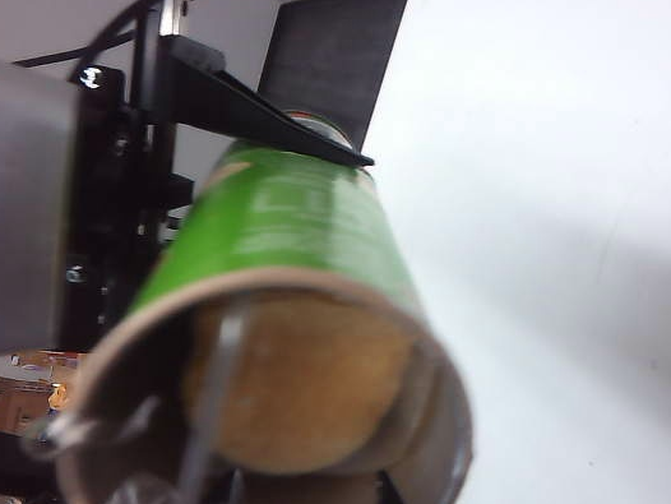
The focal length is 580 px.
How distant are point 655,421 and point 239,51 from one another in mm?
2853

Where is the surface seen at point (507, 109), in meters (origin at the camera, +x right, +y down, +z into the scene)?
(0.121, -0.101, 0.404)

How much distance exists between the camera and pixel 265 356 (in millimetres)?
108

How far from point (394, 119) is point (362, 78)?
5.084ft

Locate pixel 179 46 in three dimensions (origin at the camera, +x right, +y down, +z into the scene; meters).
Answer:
(-0.055, -0.073, 0.210)

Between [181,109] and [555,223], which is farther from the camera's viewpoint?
[555,223]

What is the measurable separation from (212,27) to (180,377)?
2.92m

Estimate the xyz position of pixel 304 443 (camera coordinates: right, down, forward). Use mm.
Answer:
(-6, 39, 117)

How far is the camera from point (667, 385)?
0.26 metres

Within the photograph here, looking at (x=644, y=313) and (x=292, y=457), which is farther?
(x=644, y=313)

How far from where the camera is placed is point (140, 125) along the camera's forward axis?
217mm

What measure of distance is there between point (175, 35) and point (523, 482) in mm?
288

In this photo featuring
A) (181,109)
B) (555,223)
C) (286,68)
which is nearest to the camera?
(181,109)

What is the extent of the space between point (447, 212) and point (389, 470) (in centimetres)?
34.2

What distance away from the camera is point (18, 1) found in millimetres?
2408

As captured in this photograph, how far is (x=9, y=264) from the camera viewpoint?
15.5cm

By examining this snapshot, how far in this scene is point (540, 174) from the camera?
1.184 ft

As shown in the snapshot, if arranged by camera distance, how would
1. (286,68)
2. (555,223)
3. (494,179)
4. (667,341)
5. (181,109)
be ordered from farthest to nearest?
1. (286,68)
2. (494,179)
3. (555,223)
4. (667,341)
5. (181,109)

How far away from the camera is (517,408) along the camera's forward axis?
34.0cm

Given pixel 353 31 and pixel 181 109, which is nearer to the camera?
pixel 181 109

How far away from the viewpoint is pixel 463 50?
0.47 meters

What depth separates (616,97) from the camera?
319 millimetres

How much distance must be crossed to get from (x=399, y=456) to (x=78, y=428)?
6.1 cm
